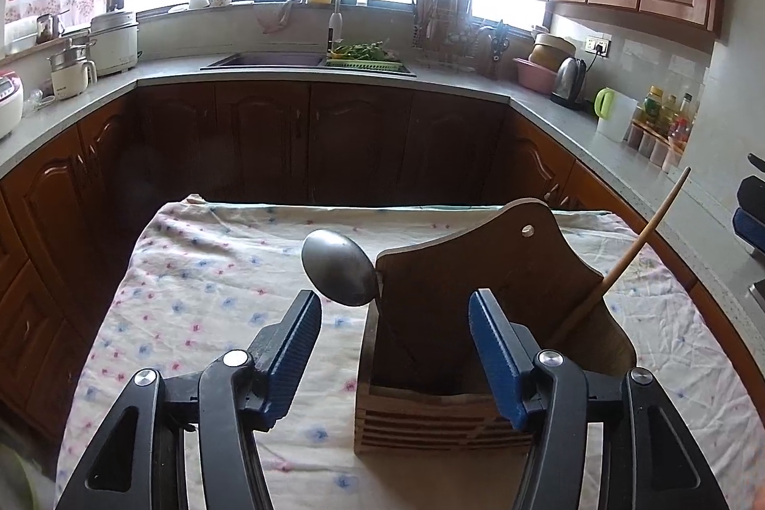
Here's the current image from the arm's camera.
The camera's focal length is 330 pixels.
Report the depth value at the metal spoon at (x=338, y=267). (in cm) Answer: Approximately 12.1 cm.
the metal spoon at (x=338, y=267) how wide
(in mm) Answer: 24 mm wide.
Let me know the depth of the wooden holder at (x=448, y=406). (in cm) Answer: 13.1 cm from the camera.
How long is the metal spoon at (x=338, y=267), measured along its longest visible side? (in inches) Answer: About 1.4 in.
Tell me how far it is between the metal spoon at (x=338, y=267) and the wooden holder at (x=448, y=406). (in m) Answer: Approximately 0.084 m.
